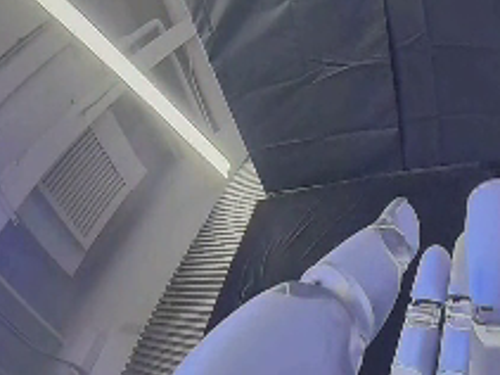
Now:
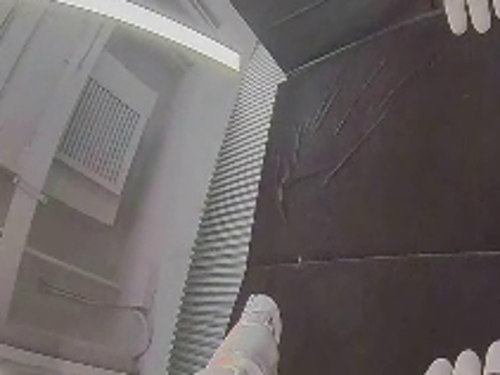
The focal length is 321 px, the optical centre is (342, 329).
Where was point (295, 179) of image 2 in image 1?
[254, 292]
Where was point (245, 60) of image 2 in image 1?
[232, 170]
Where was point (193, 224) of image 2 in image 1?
[149, 307]
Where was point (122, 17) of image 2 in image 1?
[133, 86]
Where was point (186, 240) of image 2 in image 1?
[139, 320]
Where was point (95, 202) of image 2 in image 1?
[62, 248]
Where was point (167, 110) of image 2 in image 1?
[150, 190]
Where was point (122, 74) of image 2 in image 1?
[118, 138]
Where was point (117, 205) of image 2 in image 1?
[81, 259]
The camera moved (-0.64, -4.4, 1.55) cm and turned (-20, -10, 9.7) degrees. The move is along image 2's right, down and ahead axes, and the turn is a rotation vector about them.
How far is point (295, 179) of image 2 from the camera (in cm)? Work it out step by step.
In image 1: (254, 292)
Lens distortion: too large to triangulate
Depth: about 115.2 cm
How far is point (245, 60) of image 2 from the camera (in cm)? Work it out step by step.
In image 1: (232, 170)
Lens distortion: too large to triangulate
Depth: about 166.6 cm
